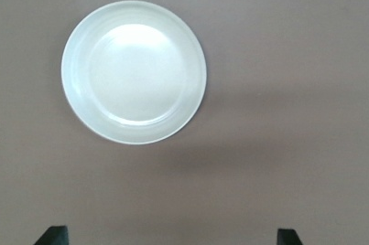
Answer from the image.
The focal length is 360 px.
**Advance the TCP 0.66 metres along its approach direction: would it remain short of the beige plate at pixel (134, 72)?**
no

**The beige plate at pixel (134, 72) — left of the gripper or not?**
yes

